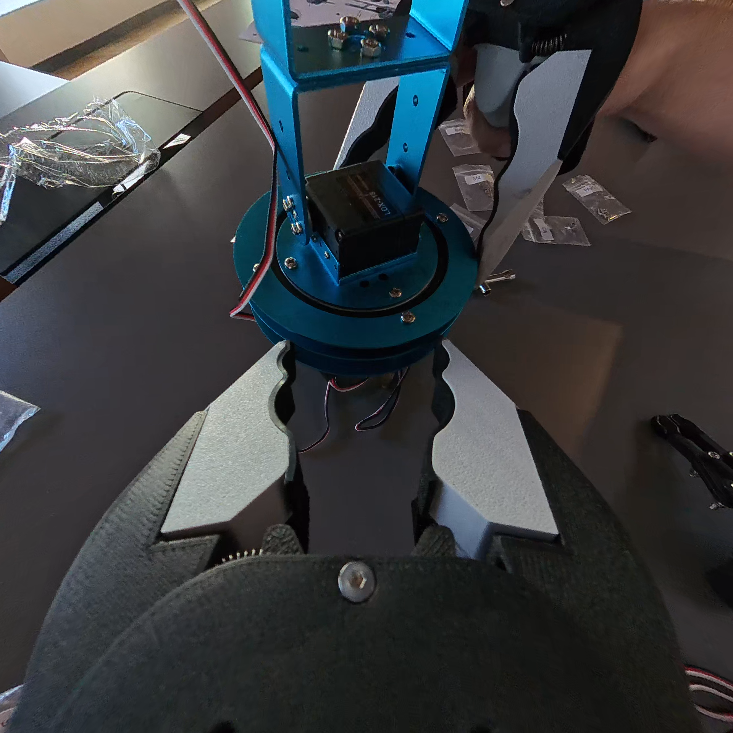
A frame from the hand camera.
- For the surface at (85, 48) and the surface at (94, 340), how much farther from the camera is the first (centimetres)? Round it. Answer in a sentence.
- The offset in depth of the surface at (85, 48) relative to the surface at (94, 340) is 226 centimeters.
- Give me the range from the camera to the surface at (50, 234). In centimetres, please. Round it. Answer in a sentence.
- From where the picture was taken, the surface at (50, 234) is about 24 centimeters away.
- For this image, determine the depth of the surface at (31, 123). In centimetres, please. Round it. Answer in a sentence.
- The distance between the lens and the surface at (31, 123) is 30 centimeters.
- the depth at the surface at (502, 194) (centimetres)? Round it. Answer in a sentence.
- The scene depth at the surface at (502, 194) is 15 centimeters.
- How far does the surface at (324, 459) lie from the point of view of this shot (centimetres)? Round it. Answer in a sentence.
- The surface at (324, 459) is at a depth of 18 centimeters.
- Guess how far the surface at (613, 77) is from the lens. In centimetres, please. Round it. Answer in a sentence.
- The scene depth at the surface at (613, 77) is 13 centimeters.
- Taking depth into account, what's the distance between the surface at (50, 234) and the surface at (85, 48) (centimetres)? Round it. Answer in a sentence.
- The Euclidean distance from the surface at (50, 234) to the surface at (85, 48) measures 386 centimeters.
